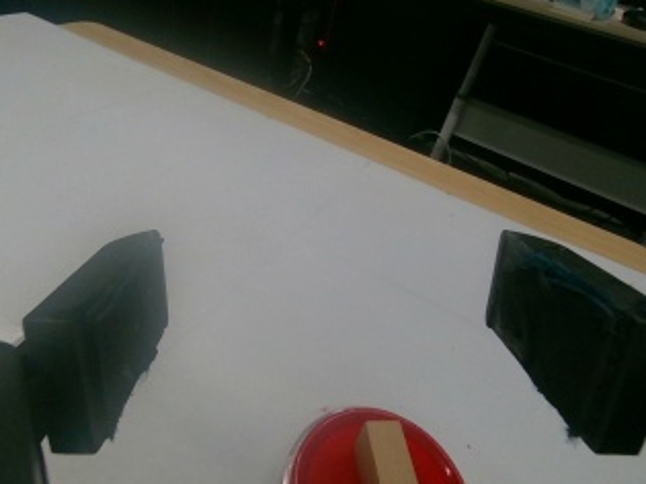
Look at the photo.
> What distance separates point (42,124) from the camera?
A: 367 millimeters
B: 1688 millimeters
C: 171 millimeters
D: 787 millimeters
A
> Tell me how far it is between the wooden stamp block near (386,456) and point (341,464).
27 millimeters
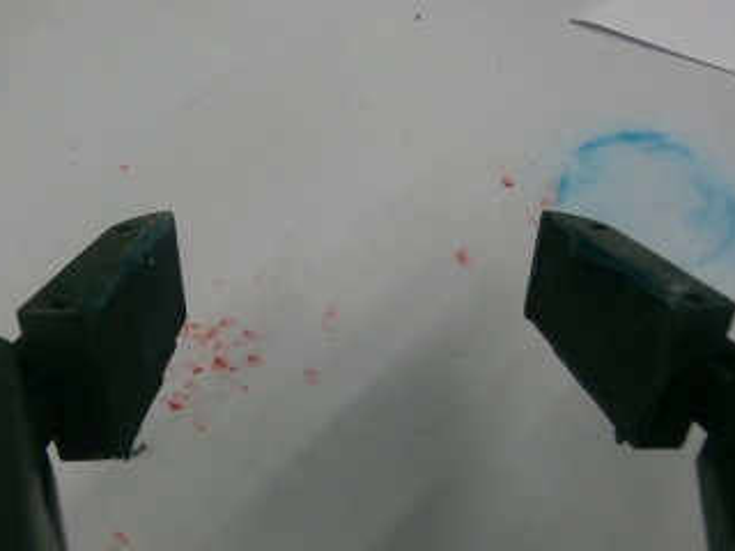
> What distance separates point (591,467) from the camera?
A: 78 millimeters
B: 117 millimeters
B
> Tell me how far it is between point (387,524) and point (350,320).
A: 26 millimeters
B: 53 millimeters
B
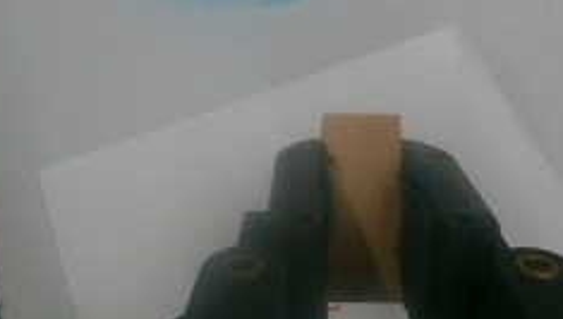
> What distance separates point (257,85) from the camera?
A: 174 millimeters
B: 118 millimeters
A
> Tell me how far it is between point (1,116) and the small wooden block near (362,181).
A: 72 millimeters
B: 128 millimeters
B
